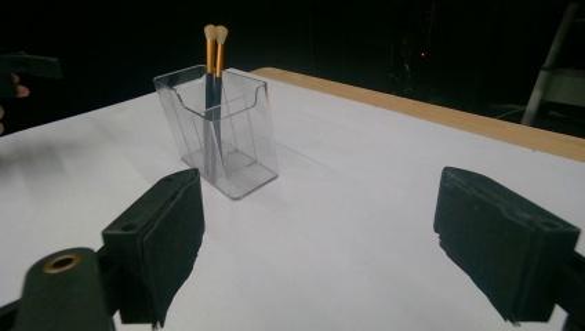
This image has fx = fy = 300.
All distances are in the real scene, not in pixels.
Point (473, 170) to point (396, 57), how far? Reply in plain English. distance from point (473, 170) to point (396, 57) is roughly 1.62 m
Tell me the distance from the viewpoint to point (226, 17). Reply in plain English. The depth of point (226, 17) is 1.31 m.
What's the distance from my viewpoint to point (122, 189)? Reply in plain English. In this image, the depth of point (122, 189) is roughly 0.33 m.
